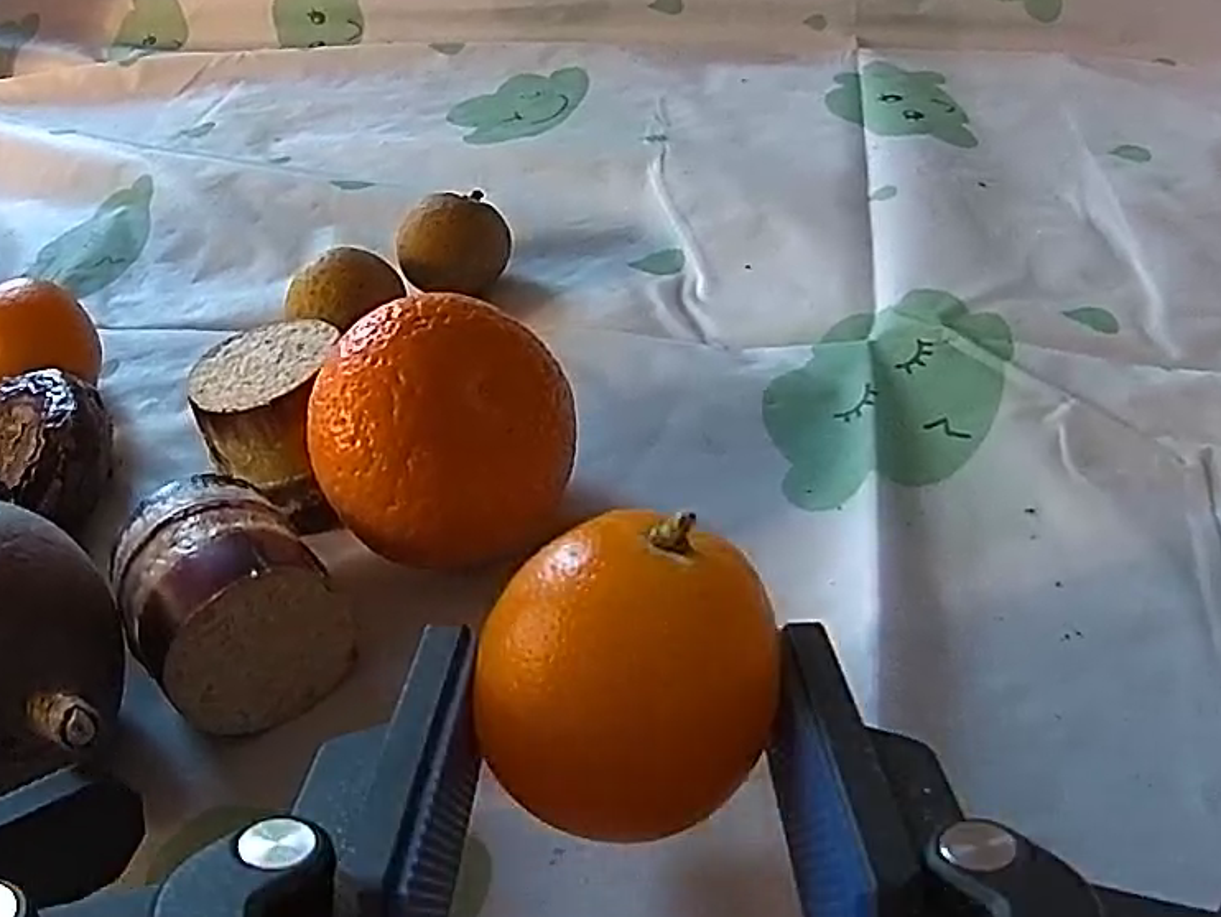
**Question:** Which vertical direction in the frame gets the small orange at <23, 328> over to the smooth orange fruit at <626, 654>?
**Answer:** down

**Question:** So in this shot, is the small orange at <23, 328> right or left of the smooth orange fruit at <626, 654>?
**Answer:** left

**Question:** From what you can see, is the smooth orange fruit at <626, 654> too wide to fit between fingers opened to 2 centimetres? True or false?
**Answer:** True

**Question:** Does moving the smooth orange fruit at <626, 654> to where the small orange at <23, 328> is mean moving it farther from the camera or closer to the camera?
**Answer:** farther

